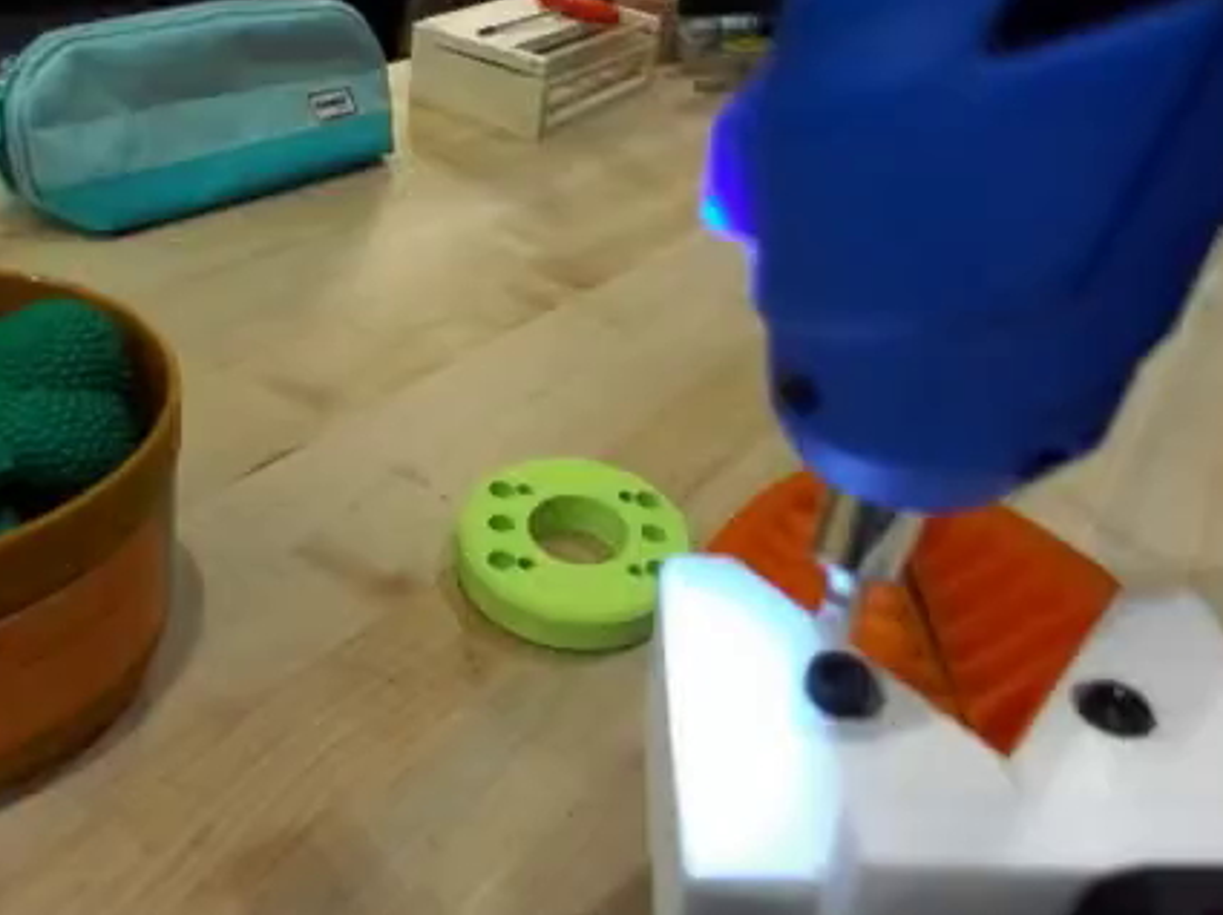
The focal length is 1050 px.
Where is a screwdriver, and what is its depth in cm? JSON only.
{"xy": [994, 159], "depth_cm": 8.4}
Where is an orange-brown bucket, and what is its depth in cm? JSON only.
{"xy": [133, 476], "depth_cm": 25.7}
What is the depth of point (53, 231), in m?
0.509
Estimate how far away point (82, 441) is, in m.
0.288
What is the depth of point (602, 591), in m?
0.353
